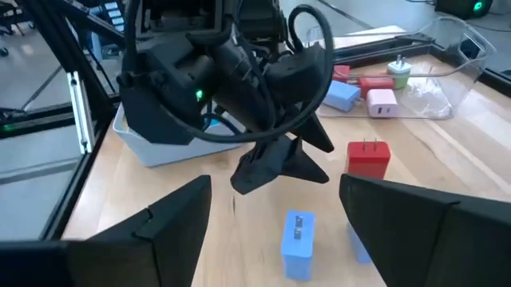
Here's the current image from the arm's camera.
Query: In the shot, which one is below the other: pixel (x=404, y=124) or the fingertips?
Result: the fingertips
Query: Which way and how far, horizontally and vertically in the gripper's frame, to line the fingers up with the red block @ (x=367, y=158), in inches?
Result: right: 4.8 / down: 2.7
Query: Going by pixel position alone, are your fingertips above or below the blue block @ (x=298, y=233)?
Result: above
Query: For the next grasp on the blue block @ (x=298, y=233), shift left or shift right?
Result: right
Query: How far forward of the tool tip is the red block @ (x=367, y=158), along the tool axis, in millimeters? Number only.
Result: 184
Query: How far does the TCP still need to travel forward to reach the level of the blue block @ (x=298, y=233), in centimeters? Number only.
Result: 10.1
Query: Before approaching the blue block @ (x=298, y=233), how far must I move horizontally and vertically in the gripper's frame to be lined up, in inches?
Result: right: 1.2 / down: 4.3
